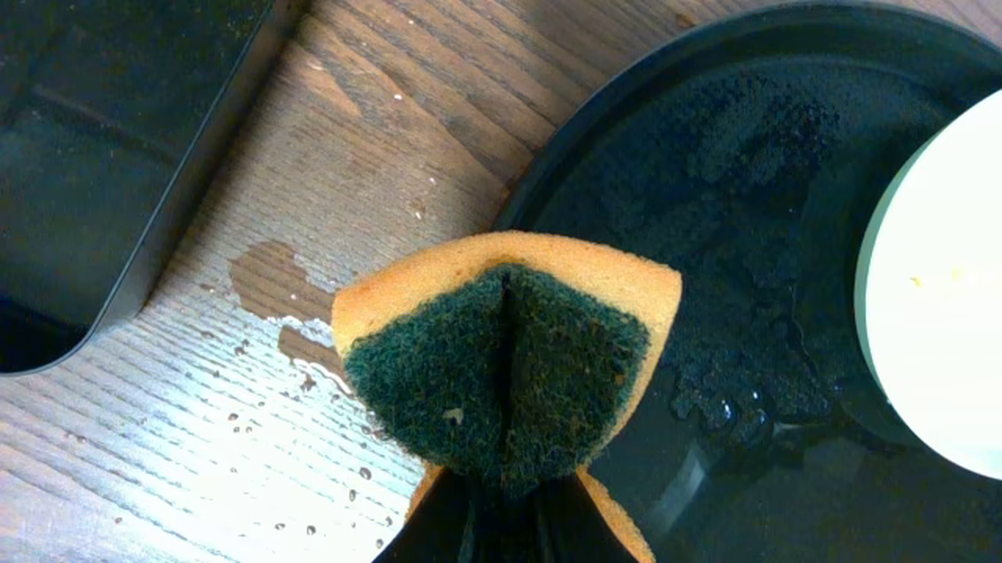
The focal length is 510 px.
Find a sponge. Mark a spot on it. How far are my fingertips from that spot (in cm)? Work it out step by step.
Where the fingertips would meet: pixel (499, 462), depth ≈ 9.5 cm
Sponge: pixel (503, 333), depth ≈ 7.8 cm
Forward = object depth - fingertip depth = 7.8 - 9.5 = -1.7 cm
Right of the fingertips ≈ 0.1 cm
Down from the fingertips ≈ -2.6 cm
Straight-line distance = √(forward² + right² + down²) = √((-1.7)² + 0.1² + (-2.6)²) = 3.1 cm
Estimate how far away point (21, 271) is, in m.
0.181
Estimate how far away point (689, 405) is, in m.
0.229
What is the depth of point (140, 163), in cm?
18.6
